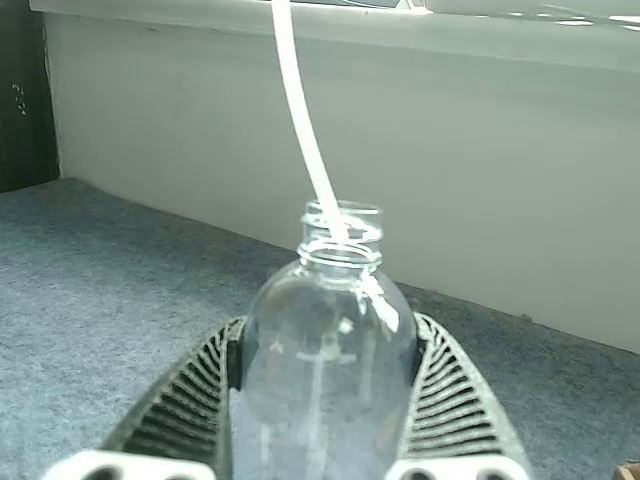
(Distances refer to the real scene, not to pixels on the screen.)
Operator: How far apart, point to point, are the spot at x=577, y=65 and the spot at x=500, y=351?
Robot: 24.7 cm
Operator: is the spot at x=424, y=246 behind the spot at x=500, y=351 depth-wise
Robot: Yes
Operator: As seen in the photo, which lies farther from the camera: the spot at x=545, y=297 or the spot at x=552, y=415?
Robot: The spot at x=545, y=297
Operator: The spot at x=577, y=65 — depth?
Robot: 36.2 cm
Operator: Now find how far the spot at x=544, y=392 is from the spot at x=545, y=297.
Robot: 12.0 cm
